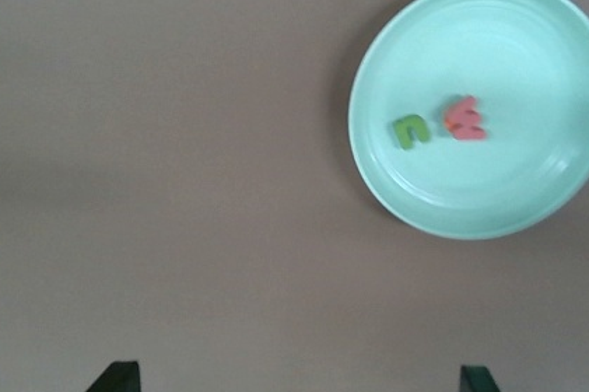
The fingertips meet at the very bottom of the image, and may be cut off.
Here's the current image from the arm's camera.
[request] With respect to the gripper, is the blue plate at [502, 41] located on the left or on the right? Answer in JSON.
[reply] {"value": "right"}
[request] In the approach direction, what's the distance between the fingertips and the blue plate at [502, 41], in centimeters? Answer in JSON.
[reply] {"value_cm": 25.2}
